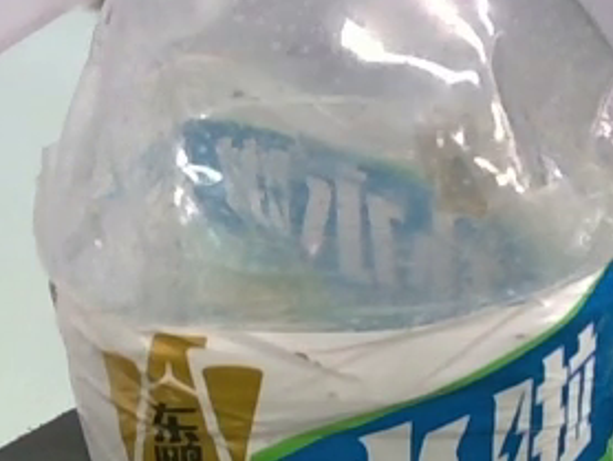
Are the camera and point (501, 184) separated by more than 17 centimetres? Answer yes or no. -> no
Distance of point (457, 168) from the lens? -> 7.7 centimetres
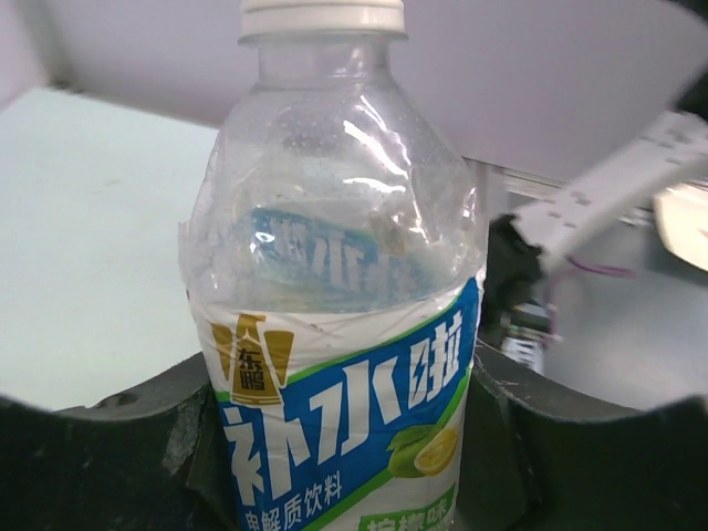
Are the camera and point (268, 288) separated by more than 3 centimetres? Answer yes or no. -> yes
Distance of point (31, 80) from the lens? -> 75.4 centimetres
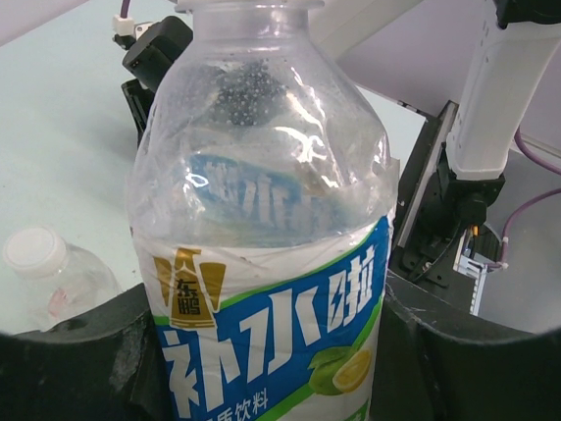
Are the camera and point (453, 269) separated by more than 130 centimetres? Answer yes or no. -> no
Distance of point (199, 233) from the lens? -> 7.8 centimetres
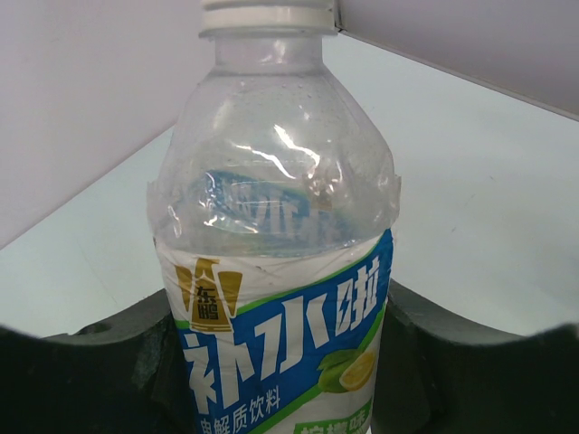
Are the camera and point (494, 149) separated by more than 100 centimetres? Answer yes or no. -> no
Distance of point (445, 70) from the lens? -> 64.8 centimetres
